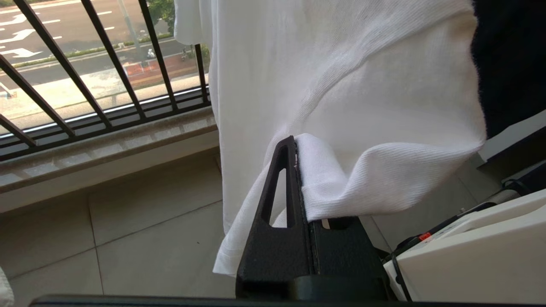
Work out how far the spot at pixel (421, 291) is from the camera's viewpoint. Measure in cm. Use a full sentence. From where the picture was taken, the spot at pixel (421, 291) is about 35.6 centimeters away.
